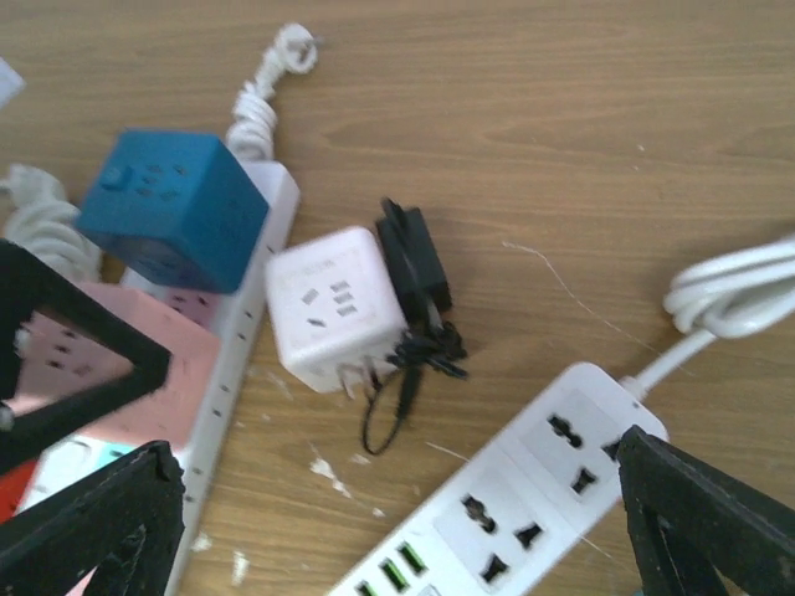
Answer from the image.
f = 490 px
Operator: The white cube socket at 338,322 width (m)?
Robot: Around 0.056 m across.
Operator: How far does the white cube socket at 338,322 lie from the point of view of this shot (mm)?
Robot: 212 mm or so.
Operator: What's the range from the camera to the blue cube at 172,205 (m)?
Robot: Roughly 0.214 m from the viewpoint.
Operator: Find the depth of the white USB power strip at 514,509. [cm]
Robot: That's 19.4 cm.
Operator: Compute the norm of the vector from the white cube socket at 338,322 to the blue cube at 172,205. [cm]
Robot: Close to 9.0 cm.
